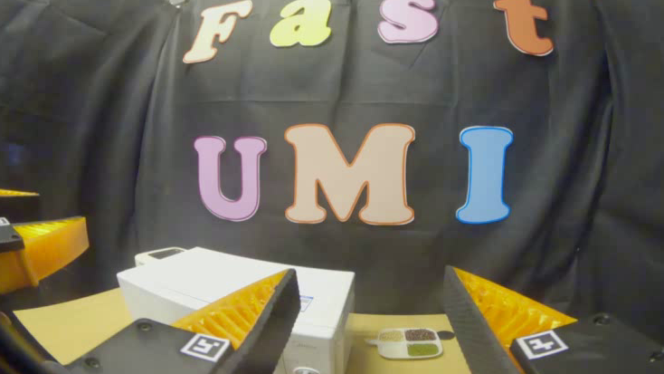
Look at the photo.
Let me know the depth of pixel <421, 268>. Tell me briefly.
Somewhere near 31.8 inches.

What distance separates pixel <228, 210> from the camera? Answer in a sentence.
It's roughly 35.6 inches from the lens.

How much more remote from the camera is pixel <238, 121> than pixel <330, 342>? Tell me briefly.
About 19.7 inches further away.

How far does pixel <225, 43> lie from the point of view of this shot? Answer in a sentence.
The depth is 34.5 inches.

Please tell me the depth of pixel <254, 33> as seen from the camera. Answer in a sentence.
Pixel <254, 33> sits about 33.5 inches away.

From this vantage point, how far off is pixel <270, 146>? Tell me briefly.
Around 33.6 inches.

